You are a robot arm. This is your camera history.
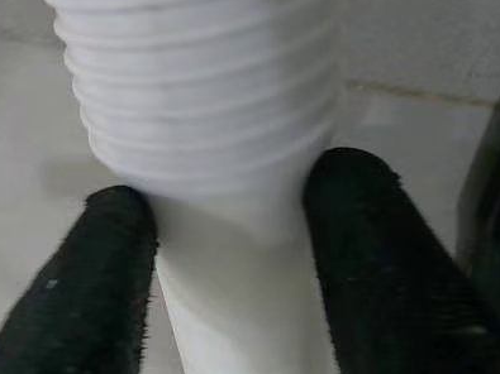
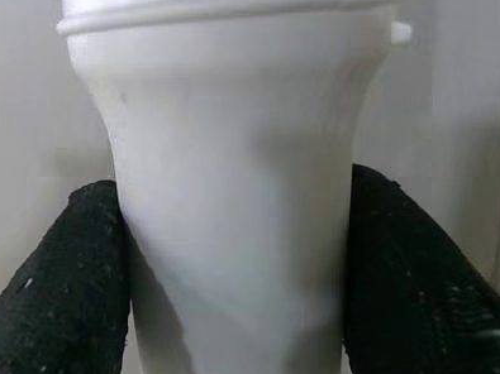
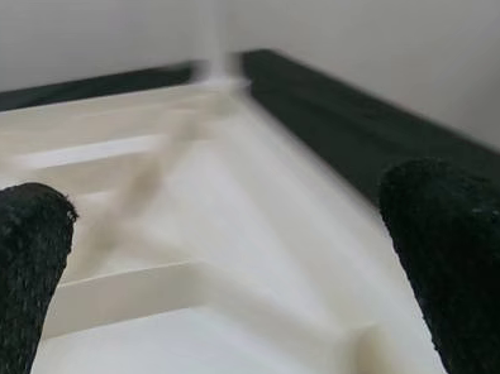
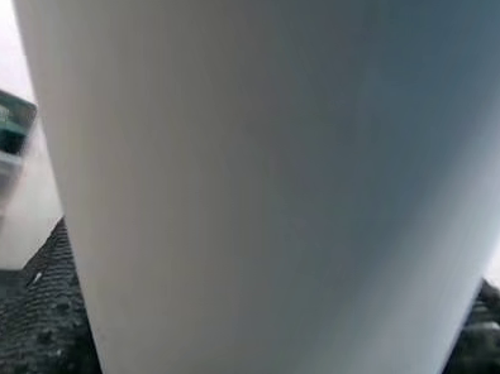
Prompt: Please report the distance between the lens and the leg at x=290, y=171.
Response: 0.049 m.

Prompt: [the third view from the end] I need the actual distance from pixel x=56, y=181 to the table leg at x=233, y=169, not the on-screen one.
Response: 0.072 m.

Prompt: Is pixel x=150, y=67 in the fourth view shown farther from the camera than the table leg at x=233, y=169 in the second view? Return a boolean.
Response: False

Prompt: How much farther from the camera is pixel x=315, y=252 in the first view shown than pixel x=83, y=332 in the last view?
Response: 0.021 m.

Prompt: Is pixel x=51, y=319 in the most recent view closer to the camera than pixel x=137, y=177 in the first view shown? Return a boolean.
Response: True

